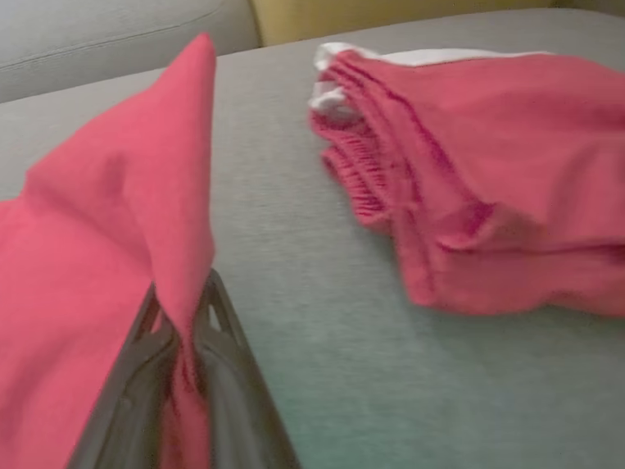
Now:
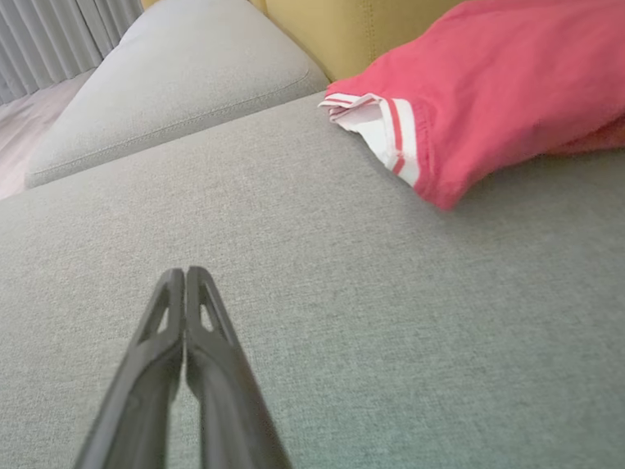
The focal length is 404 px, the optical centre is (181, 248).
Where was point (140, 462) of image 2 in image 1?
on the gripper
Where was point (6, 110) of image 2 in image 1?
out of view
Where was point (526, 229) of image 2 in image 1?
[387, 434]
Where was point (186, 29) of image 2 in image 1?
out of view
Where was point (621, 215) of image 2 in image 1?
[500, 433]
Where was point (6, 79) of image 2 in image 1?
out of view
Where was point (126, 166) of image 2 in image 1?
out of view
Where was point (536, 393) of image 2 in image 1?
out of view
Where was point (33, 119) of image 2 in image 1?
out of view
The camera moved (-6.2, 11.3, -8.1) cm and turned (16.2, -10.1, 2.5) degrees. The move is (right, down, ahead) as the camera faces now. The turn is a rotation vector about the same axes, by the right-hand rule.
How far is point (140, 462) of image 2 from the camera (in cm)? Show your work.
Same point in image 1: it moves with the camera, so can't triangulate
Depth by eye ≈ 6.0 cm
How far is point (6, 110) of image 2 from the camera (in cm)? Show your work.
Same point in image 1: out of view, so can't triangulate
Depth by eye ≈ 360.2 cm
